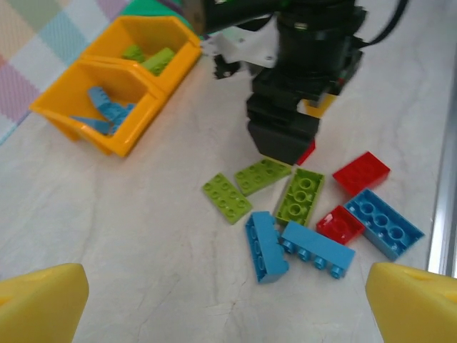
Would shifting the shorter lime green brick at (232, 204) a little to the right in the picture bring it closer to the blue brick at (389, 231) there?

yes

When the wrist drifts left in the image from above the blue brick at (389, 231), is it going toward or away from the shorter lime green brick at (232, 204)?

toward

